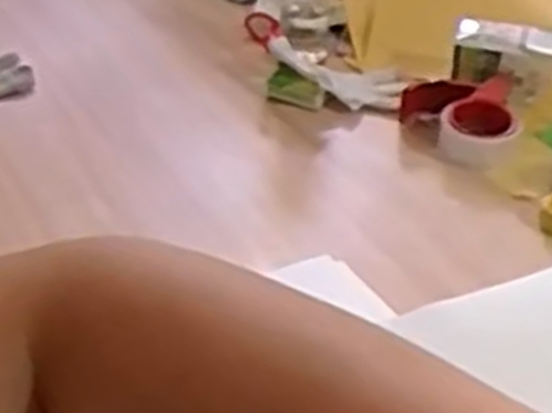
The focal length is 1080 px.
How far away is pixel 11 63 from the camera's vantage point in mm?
1403

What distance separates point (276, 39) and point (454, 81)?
24.5cm

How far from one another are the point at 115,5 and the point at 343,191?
1.943 feet

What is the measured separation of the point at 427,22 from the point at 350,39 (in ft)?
0.424

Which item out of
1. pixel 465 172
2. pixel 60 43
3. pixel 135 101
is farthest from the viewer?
pixel 60 43

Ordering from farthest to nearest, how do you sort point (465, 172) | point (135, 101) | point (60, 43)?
point (60, 43), point (135, 101), point (465, 172)

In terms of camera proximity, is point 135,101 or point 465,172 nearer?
point 465,172

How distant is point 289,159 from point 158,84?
27.7 cm

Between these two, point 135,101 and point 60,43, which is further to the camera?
point 60,43

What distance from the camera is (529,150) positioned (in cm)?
127.4

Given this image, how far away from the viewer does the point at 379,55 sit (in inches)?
61.55

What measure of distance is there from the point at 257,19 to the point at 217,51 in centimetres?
7.1

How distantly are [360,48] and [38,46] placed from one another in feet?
1.729

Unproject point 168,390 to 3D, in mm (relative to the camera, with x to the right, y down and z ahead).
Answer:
(-29, 49, 289)

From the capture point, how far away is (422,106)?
4.372 ft

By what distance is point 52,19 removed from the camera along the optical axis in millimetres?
1730

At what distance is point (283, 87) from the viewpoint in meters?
1.369

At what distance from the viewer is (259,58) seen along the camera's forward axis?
1460mm

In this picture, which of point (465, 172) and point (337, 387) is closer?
point (337, 387)

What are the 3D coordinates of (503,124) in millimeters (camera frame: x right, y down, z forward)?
(271, -97, 1271)

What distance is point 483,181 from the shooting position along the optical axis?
1267 millimetres

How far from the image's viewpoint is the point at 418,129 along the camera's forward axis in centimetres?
131.2

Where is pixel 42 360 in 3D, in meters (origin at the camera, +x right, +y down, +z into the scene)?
(-0.066, 0.043, 0.307)
